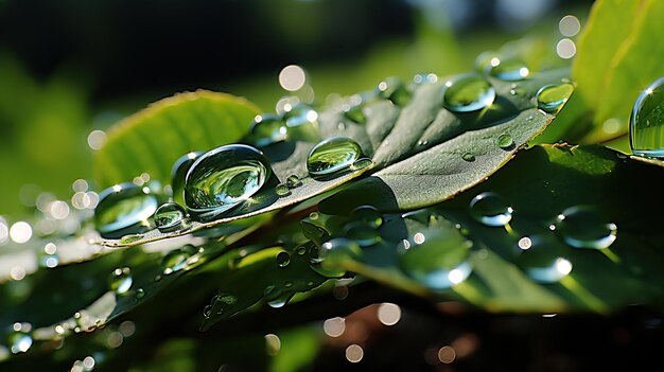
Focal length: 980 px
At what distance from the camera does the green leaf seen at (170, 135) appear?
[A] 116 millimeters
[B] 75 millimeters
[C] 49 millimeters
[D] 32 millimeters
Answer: B
